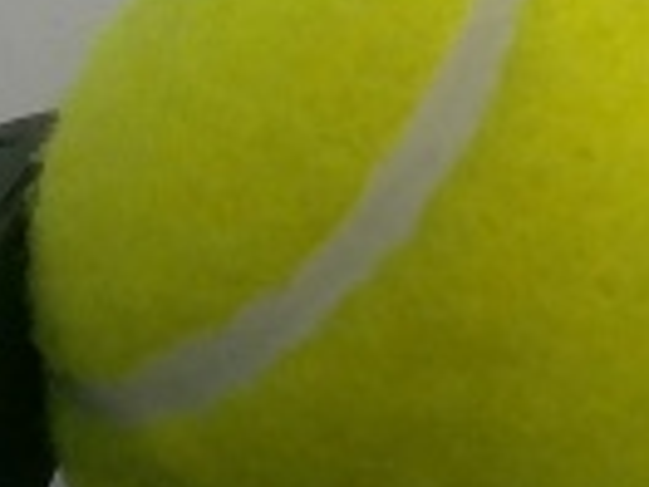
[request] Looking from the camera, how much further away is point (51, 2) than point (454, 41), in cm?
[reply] 5.9 centimeters
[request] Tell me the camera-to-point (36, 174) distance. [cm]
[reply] 9.2 centimeters
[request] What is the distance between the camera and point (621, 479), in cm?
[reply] 6.3 centimeters
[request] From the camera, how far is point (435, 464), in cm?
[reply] 6.5 centimeters
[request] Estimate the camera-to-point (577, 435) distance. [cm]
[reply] 6.3 centimeters
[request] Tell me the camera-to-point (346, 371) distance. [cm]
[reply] 6.6 centimeters
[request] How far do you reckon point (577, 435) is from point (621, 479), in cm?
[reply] 0.4 centimeters
